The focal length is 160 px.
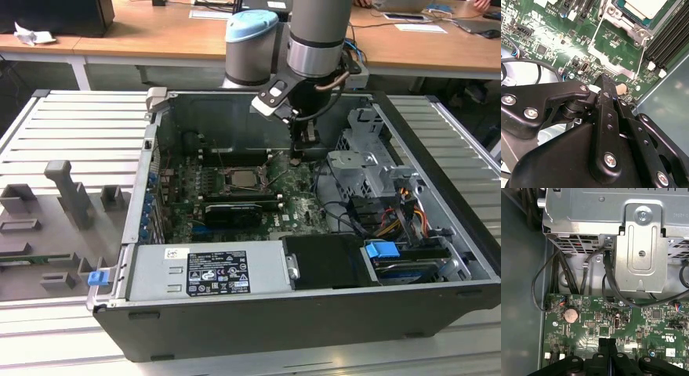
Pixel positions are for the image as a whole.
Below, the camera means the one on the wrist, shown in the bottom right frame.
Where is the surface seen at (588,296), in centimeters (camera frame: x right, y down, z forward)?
(-1.0, 2.1, 22.8)

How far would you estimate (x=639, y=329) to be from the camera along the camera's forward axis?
0.727 feet

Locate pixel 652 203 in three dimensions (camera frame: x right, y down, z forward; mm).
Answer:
(55, -75, 148)

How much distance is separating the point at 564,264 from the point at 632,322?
13.2 cm

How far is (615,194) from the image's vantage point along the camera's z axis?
15.0cm

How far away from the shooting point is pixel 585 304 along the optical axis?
227 millimetres

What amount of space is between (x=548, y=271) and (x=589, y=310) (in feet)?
0.281

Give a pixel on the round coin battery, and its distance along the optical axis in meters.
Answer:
[570, 314], 0.221 meters

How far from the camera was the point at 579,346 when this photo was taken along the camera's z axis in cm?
22.4

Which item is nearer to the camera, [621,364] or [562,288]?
[621,364]

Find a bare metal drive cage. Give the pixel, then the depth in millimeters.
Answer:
(641, 246), 145 millimeters

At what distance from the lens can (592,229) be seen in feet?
0.496

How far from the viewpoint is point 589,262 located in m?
0.244

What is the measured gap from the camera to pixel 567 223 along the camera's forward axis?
0.152 meters

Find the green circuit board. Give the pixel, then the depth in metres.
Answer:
[649,325], 0.221 metres

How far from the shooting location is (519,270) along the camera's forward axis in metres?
0.158

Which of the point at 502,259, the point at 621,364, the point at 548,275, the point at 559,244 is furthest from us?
the point at 548,275

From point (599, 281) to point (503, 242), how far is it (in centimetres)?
14.3

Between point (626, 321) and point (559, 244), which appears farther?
point (626, 321)

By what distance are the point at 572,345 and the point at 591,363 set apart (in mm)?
138
